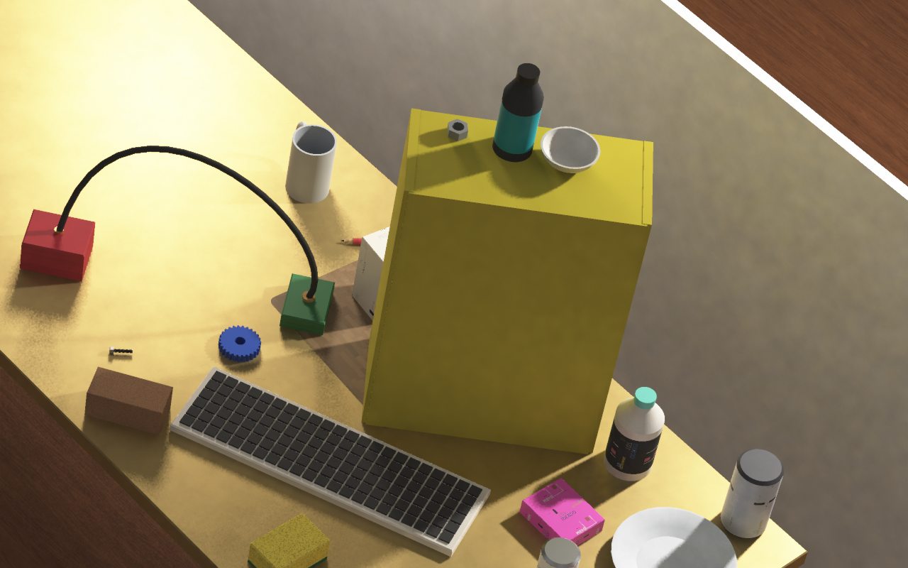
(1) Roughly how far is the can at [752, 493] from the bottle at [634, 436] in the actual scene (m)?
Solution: Roughly 0.18 m in a straight line.
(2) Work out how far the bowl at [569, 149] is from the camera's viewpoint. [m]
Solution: Estimated at 4.58 m.
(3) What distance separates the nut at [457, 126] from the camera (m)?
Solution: Its depth is about 4.58 m.
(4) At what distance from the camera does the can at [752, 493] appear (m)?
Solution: That's 4.69 m.
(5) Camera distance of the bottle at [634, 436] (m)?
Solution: 4.74 m from the camera.
